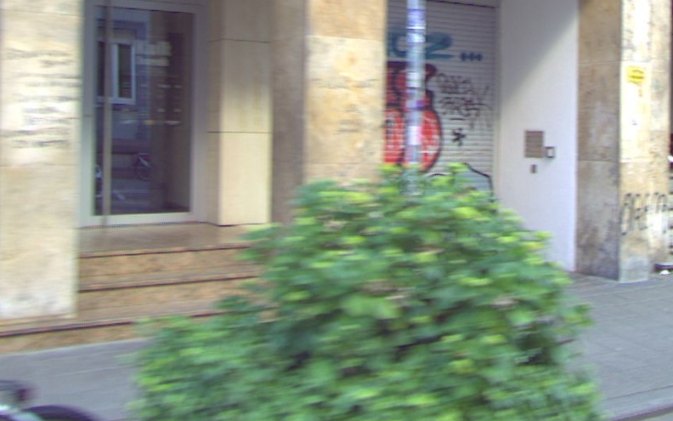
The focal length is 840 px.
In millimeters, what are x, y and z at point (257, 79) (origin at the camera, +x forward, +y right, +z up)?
(7821, -735, 1190)

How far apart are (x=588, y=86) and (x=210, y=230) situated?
386 cm

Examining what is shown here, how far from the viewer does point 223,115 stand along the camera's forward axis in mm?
7696

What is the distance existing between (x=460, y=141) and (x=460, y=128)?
0.57ft

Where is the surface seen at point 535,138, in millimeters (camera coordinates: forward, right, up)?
(8615, 2074, 722)

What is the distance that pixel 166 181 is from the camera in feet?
30.5

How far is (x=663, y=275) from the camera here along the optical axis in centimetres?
786

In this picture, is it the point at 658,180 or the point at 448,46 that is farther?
the point at 448,46

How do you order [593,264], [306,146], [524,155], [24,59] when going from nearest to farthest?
[24,59] → [306,146] → [593,264] → [524,155]

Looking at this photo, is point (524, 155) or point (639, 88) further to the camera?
point (524, 155)

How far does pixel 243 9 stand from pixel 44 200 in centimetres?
308

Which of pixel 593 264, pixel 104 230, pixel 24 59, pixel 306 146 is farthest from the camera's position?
pixel 593 264

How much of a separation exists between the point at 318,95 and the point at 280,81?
14.0 inches

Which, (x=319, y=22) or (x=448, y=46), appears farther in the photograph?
(x=448, y=46)

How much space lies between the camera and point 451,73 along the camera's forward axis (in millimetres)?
8994

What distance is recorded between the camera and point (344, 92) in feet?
20.7

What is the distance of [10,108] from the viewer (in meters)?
5.21

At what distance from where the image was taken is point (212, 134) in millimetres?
7778

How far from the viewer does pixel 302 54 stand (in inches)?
240

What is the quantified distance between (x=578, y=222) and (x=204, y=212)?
11.9 ft

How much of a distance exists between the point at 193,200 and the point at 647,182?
4.48 m

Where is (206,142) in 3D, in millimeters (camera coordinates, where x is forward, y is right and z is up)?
(7807, -1199, 612)

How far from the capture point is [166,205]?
787cm
